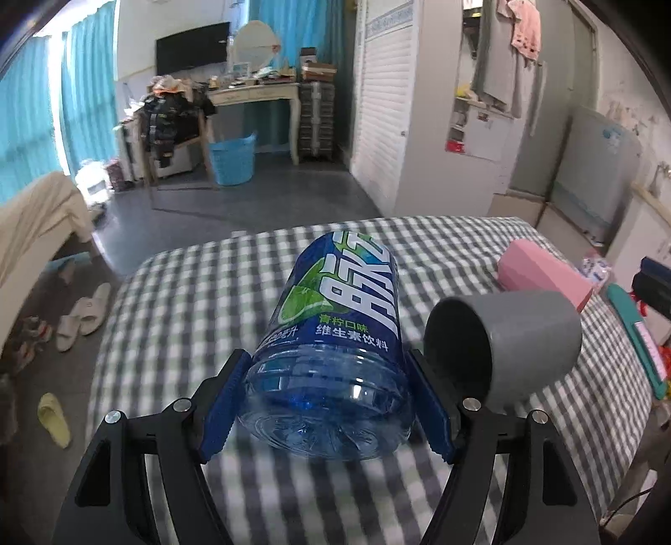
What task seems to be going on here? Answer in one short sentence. The gripper seems to be picking up or moving a bottle over a table.
is the pink cup @ column 541, row 268 nearer to camera compared to the grey cup @ column 524, row 336
True or false? False.
The surface at column 452, row 102 is it farther from camera than the blue drink bottle @ column 336, row 319? True or false? True.
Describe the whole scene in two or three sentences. A black gripper with blue pads holds a drink bottle above a table covered with a checked cloth, where a grey cup and a pink cup lie on their sides. Behind the table is a room with a dark floor, turquoise curtains, a wall-mounted screen and a dressing table with a mirror. Part of a bed and some slippers are on the left, and hanging clothes and a fridge-like appliance are on the right.
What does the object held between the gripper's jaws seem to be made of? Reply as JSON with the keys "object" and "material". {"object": "bottle", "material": "clear plastic"}
